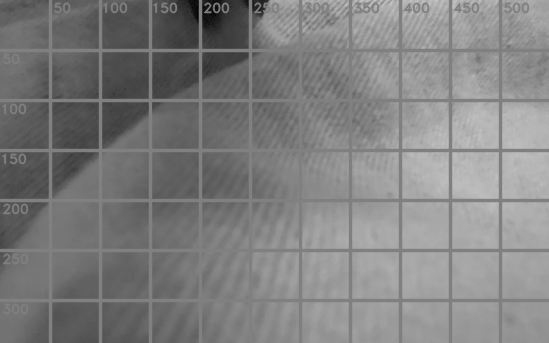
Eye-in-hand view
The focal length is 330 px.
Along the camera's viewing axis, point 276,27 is 3.6 inches out.
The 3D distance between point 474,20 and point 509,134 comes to 1.2 inches.
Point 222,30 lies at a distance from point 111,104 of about 1.4 inches.
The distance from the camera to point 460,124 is 3.9 inches.
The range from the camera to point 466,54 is 3.9 inches.
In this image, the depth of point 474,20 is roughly 3.9 inches.
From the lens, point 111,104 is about 3.2 inches away.
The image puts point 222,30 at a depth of 3.5 inches.
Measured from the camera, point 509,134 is 4.0 inches away.
